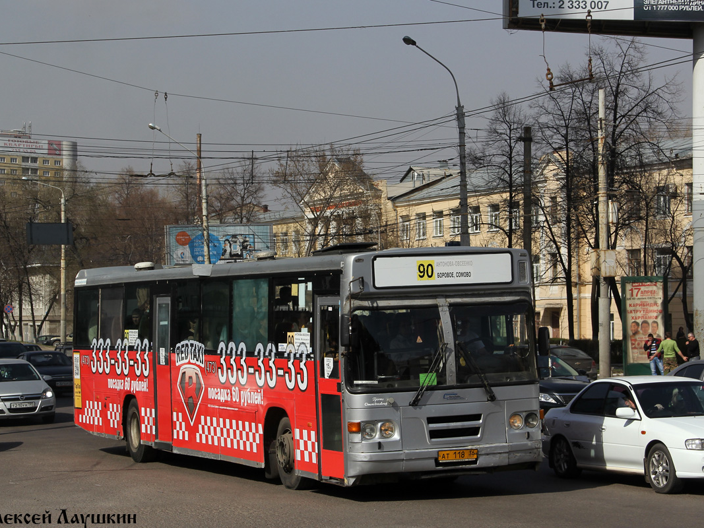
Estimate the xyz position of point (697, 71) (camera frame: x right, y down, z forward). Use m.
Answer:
(10.86, -6.04, 28.85)

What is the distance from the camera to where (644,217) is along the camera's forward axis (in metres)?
38.1

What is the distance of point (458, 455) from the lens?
9.69 meters

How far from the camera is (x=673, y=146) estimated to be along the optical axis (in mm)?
51418

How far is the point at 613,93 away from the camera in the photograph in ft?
126

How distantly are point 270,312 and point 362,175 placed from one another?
42368 millimetres

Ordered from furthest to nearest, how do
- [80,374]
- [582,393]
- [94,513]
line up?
1. [80,374]
2. [582,393]
3. [94,513]

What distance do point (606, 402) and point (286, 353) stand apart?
4217 millimetres

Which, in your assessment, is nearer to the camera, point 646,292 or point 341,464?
point 341,464

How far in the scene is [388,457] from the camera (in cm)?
951

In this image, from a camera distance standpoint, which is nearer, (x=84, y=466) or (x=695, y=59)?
(x=84, y=466)

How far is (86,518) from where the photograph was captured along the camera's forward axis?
359 inches

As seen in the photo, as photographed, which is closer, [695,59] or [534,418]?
[534,418]

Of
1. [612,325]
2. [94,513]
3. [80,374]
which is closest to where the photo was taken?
[94,513]

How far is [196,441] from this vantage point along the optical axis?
13.1 meters

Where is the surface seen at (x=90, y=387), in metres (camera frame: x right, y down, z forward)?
(-4.79, 2.25, 16.80)

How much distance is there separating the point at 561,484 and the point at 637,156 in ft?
92.8

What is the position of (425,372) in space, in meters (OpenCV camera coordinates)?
(0.78, 1.14, 9.68)

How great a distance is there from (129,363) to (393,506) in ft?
22.8

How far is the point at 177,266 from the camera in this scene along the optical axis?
1428cm

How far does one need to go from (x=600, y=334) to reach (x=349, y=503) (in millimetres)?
18595

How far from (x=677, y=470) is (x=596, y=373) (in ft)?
77.3

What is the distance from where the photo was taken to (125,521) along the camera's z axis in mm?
8870
